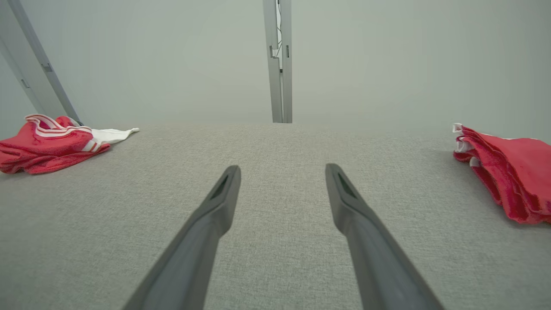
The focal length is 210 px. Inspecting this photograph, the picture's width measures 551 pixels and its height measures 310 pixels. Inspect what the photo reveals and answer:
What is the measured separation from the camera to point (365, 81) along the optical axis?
0.673 metres

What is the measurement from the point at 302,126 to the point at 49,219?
42.5cm

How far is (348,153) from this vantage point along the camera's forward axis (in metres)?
0.346

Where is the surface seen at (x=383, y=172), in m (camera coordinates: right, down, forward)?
(0.154, 0.027, 0.298)

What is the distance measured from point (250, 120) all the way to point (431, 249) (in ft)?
2.316

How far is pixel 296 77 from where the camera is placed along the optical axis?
709 mm

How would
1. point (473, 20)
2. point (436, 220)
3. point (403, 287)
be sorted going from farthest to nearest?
1. point (473, 20)
2. point (436, 220)
3. point (403, 287)

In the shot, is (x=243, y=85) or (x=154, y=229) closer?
(x=154, y=229)

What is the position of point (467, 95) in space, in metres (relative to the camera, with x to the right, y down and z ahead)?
(0.595, -0.180, 0.634)

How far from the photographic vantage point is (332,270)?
7.55 inches

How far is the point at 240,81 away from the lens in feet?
2.465

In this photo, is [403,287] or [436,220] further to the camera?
[436,220]

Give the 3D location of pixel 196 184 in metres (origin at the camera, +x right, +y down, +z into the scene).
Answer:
(-0.109, 0.042, 0.296)

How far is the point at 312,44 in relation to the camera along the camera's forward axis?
0.647 metres

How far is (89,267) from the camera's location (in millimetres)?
209

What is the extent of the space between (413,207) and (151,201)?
0.322 metres

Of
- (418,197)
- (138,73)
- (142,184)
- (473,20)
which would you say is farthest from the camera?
(138,73)

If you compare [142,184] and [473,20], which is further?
[473,20]

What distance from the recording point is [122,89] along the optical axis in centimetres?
87.2

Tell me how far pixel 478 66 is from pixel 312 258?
76.1 centimetres

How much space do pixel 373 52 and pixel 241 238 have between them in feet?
2.134

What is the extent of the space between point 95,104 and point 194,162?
949 mm

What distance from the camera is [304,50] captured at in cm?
66.0
